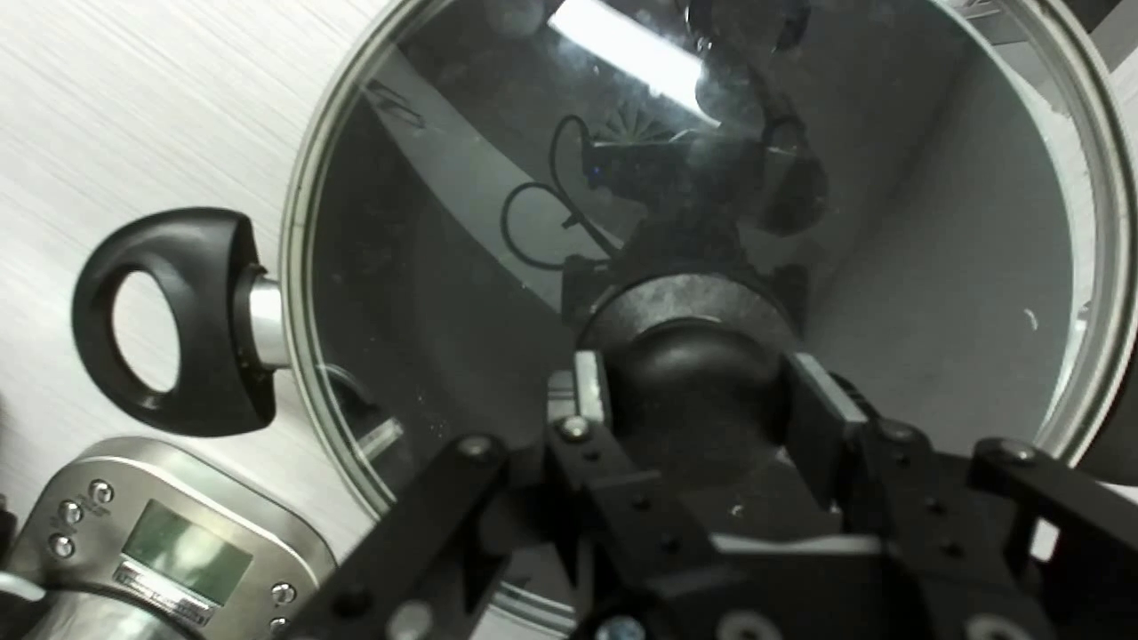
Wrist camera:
Q1. Is the width of the black side handle at 199,312 above 3.9 cm?
1) Yes
2) No
A1. 1) Yes

Q2. How far do you reckon the black side handle at 199,312 is from the round black knob at 698,355?
1) 8.8 cm
2) 56.4 cm
3) 16.4 cm
4) 30.4 cm
A2. 3) 16.4 cm

Q3. Need the farther of the black side handle at 199,312 and the round black knob at 698,355 from the camera.
1) the round black knob
2) the black side handle
A3. 2) the black side handle

